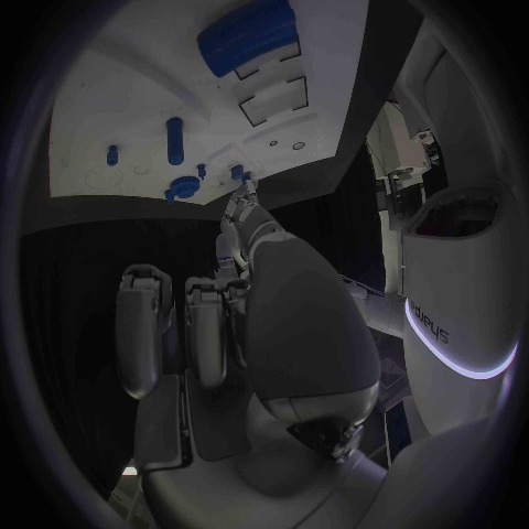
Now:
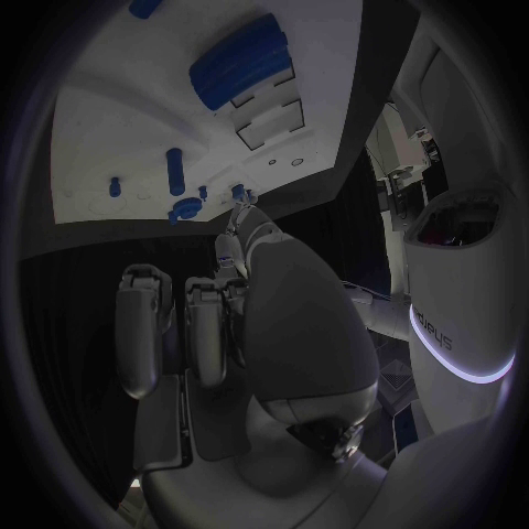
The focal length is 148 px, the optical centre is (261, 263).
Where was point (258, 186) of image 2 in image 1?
[258, 169]
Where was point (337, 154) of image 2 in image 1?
[339, 143]
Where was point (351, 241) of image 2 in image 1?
[347, 237]
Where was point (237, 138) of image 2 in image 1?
[239, 111]
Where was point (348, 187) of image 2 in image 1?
[348, 183]
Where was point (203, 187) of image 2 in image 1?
[202, 166]
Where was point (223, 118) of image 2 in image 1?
[226, 91]
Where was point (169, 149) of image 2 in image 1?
[169, 118]
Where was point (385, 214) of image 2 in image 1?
[382, 213]
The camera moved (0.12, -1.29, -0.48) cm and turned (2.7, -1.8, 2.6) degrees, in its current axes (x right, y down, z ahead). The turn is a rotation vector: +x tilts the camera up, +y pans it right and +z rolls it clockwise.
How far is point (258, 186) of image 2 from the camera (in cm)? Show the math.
Match in image 1: (258, 169)
Lens distortion: too large to triangulate
Estimated depth ≈ 30.3 cm
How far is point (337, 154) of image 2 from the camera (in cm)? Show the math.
Match in image 1: (339, 143)
Lens distortion: too large to triangulate
Estimated depth ≈ 23.6 cm
